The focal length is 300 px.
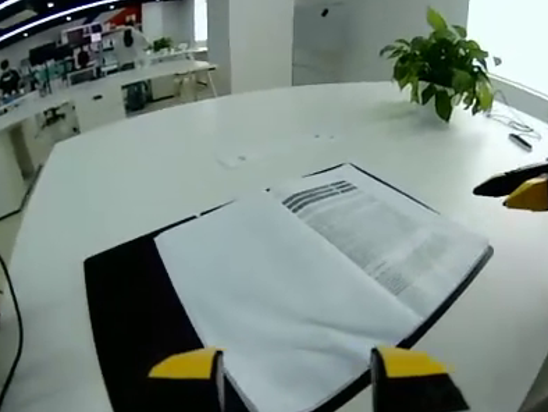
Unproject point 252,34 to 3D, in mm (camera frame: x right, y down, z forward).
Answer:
(-240, -1690, 2532)

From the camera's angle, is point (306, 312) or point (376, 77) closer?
point (306, 312)

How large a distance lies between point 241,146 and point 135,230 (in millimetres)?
316

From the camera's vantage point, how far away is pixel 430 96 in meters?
0.773

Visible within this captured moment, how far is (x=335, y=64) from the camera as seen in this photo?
3.030 meters

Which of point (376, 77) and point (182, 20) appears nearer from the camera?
point (376, 77)

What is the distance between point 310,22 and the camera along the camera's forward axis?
305.2 cm

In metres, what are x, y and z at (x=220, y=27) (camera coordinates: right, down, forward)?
(-0.563, -1.779, 2.503)

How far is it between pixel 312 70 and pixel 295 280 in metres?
3.553

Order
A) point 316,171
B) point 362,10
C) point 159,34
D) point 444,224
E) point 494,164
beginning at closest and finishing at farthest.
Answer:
point 444,224 → point 316,171 → point 494,164 → point 362,10 → point 159,34

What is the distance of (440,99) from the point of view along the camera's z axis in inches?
29.28

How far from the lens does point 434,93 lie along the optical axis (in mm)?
754

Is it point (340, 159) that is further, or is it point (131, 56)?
point (131, 56)

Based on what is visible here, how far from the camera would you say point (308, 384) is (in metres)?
0.212

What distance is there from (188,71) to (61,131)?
3109 mm

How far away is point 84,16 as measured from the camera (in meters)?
4.750

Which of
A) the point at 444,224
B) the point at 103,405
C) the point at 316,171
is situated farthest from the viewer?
the point at 316,171

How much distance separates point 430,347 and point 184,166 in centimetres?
51.8

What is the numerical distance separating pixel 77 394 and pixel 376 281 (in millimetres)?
339

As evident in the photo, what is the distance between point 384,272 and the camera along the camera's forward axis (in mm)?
309

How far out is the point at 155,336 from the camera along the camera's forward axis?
10.12 inches

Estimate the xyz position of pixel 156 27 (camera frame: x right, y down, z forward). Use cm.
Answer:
(-290.0, -429.4, 569.8)

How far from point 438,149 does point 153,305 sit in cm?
68.7
